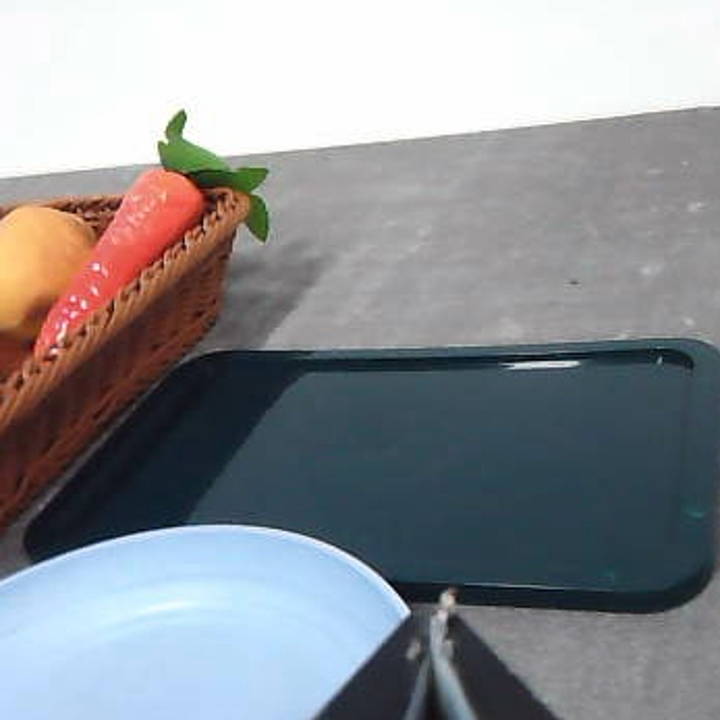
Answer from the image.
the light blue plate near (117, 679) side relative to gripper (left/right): left
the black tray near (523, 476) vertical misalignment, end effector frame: down 63 millimetres
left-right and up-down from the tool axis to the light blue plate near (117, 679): left 100 millimetres; down 101 millimetres
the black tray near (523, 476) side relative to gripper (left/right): right
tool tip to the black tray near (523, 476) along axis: 224 millimetres
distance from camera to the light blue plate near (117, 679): 297 millimetres
